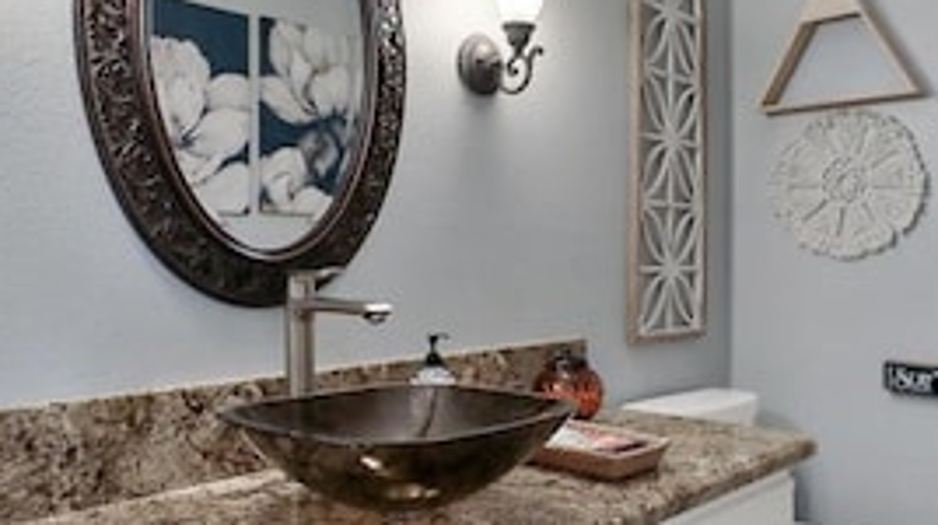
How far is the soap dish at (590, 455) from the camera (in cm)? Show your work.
Edge pixels: (538, 449), (659, 467)
Physical size ≈ 20.5 cm
Size in the image = √((659 - 538)² + (467 - 449)²) = 122 px
Focal length ≈ 850 px
Distance from the camera = focal length · physical size / size in the image = 850 · 20.5 / 122 = 142.8 cm
